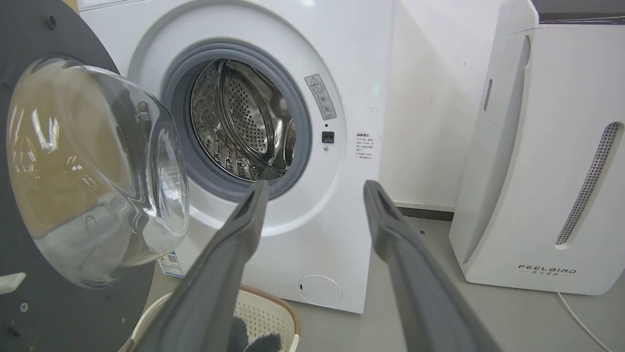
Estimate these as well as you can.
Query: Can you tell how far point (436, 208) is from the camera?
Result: 98.6 cm
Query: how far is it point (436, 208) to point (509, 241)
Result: 37.5 cm
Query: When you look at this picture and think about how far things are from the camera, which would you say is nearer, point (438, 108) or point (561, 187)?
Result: point (561, 187)
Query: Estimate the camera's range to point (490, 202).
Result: 62.1 cm
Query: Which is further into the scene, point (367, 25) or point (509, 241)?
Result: point (509, 241)
